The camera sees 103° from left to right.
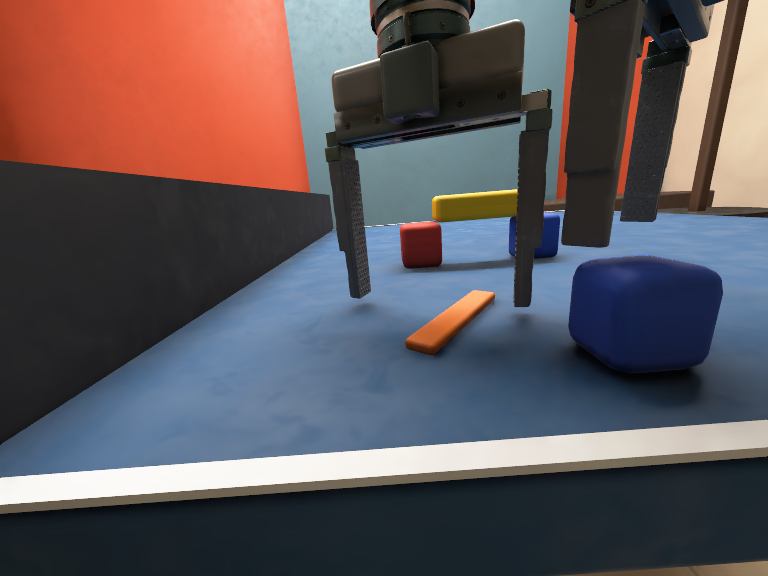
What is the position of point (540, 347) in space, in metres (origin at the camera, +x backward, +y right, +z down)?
(-0.190, 0.098, 0.037)

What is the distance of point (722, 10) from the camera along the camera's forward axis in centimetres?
188.1

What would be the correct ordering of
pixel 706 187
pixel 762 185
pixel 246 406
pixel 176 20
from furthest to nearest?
pixel 176 20 > pixel 762 185 > pixel 706 187 > pixel 246 406

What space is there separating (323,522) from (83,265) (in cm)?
20.8

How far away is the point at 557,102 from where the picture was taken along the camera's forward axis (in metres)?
2.08

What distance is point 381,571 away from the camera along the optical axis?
11.9cm

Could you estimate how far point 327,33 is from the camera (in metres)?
1.95

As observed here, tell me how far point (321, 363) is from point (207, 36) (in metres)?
2.77

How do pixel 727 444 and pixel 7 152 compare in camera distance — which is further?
pixel 7 152

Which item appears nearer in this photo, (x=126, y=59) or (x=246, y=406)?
(x=246, y=406)

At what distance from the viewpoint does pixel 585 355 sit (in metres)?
0.18

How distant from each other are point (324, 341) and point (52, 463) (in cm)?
13.9

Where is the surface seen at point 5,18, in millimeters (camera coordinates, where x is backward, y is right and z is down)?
(-1990, -2471, -1760)

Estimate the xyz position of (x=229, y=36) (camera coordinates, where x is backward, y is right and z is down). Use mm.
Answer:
(-2034, -1031, -1679)

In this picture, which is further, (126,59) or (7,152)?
(7,152)

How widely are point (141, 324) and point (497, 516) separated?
0.26m

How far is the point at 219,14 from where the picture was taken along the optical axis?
200.0cm

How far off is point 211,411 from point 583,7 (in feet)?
0.91

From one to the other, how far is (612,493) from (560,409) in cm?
3.3

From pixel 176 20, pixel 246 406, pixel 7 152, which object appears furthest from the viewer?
pixel 7 152

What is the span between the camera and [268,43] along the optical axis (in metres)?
2.05

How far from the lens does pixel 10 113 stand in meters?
2.14

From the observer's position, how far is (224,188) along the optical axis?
0.37 meters
